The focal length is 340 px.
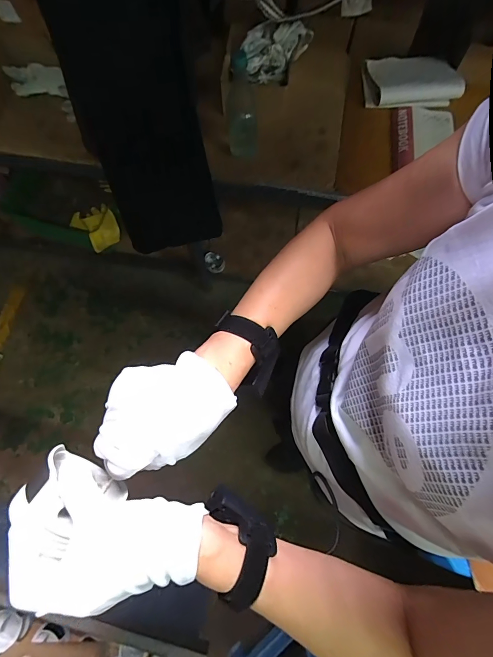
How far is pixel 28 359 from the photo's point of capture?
4.463 ft

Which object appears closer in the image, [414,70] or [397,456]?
[397,456]

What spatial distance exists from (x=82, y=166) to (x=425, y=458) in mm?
954

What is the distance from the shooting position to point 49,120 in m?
0.837

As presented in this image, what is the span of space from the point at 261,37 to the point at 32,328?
50.11 inches

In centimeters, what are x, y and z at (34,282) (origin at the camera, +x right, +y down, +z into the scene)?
(-91.6, -19.7, 146.5)

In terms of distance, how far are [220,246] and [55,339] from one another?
777 millimetres

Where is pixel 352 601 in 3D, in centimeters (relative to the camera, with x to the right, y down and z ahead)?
(8.5, 22.0, 27.2)

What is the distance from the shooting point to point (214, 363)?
319mm

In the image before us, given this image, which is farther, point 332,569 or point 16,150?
point 16,150

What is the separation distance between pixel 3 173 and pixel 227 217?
78.7cm

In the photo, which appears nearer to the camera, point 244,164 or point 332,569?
point 332,569

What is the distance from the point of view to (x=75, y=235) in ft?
4.255

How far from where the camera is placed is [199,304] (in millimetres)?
1460

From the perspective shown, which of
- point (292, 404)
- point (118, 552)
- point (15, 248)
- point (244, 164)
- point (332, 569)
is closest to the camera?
point (118, 552)

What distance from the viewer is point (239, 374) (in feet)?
1.066

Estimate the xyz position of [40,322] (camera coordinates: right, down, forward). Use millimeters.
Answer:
(-844, -25, 1385)

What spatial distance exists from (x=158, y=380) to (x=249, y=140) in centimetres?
67.3

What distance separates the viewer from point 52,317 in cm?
140.0

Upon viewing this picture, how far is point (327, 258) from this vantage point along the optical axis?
370 millimetres

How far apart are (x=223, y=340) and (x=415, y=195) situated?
0.213 m

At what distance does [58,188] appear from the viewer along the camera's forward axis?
130.7 cm

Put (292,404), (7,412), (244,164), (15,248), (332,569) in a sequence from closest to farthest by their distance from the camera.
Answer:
(332,569) < (292,404) < (244,164) < (7,412) < (15,248)
